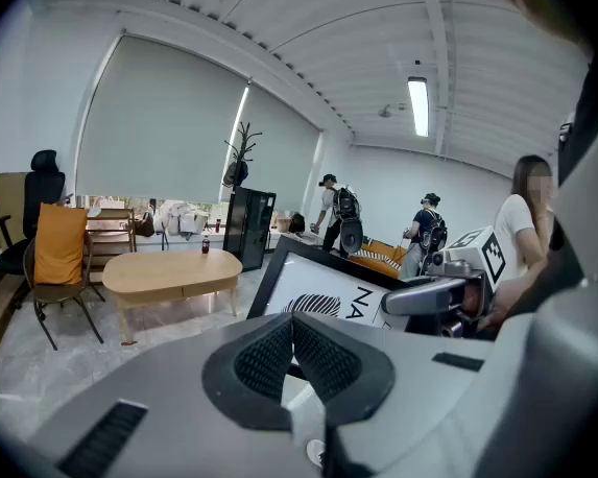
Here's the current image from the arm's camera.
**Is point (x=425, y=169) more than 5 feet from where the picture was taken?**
Yes.

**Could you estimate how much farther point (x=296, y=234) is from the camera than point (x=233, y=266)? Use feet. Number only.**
5.8

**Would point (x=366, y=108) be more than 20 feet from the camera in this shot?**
No.

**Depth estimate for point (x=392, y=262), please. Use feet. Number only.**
9.1

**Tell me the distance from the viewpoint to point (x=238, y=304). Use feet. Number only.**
4.6

